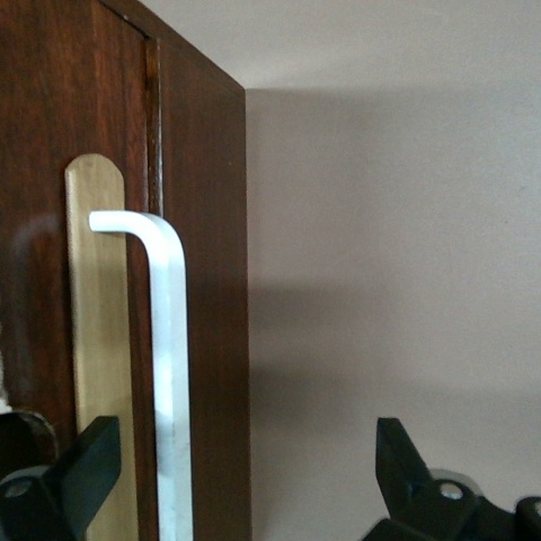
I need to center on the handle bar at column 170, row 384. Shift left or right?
left
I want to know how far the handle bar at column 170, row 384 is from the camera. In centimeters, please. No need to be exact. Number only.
15
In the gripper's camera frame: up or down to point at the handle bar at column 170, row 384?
up
